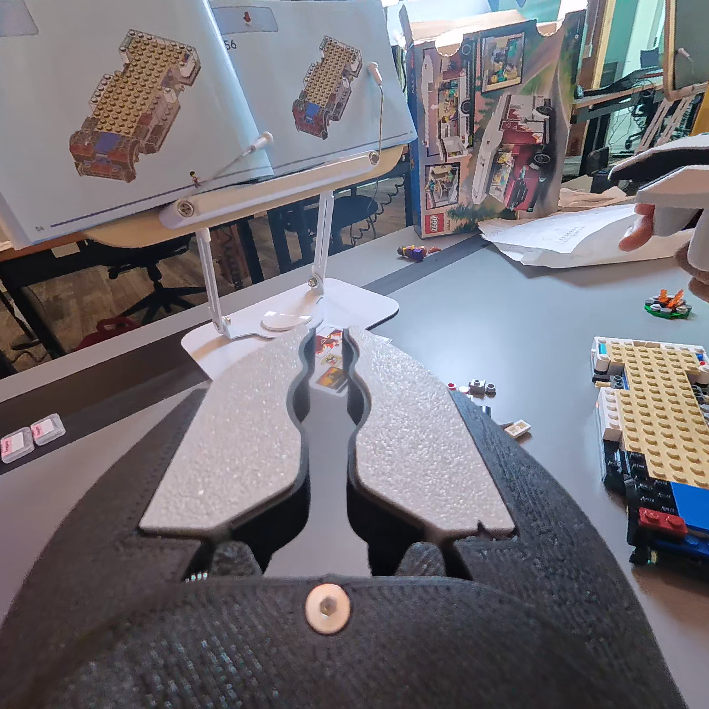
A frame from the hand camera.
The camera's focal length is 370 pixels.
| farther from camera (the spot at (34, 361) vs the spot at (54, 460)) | spot at (34, 361) |
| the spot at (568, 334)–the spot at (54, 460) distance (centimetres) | 45.5 |
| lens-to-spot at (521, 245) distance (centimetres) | 49.3 |
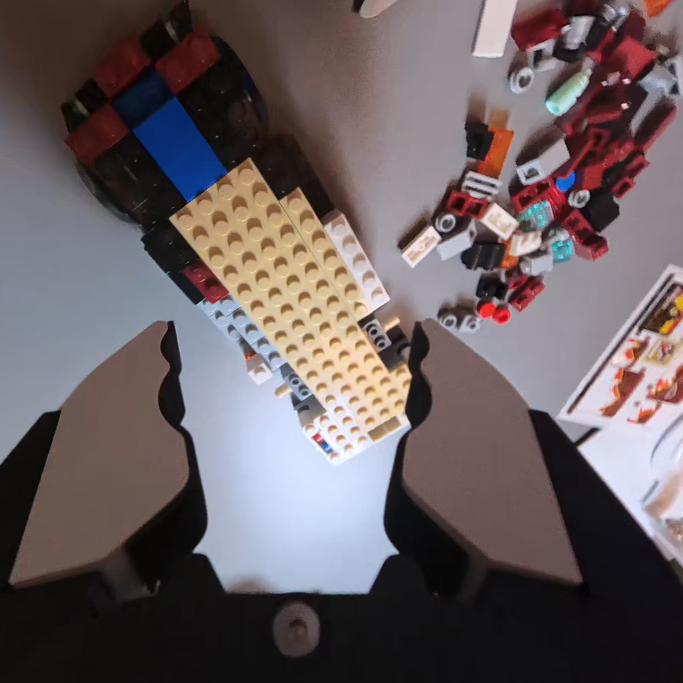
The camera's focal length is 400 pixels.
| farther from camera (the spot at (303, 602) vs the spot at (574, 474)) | spot at (574, 474) |
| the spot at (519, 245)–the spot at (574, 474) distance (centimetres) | 12.3 |
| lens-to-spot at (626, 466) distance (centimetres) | 30.1 |
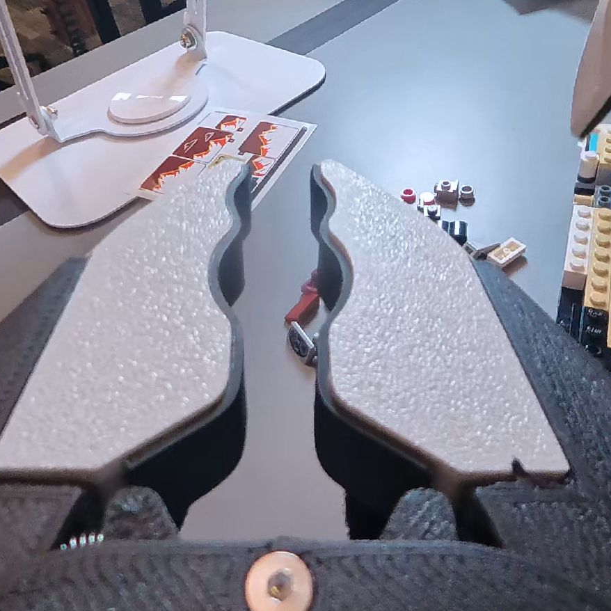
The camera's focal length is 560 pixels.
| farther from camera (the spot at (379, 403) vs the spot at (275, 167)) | spot at (275, 167) |
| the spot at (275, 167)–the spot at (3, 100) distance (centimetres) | 28.5 |
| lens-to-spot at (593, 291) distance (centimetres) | 21.5 |
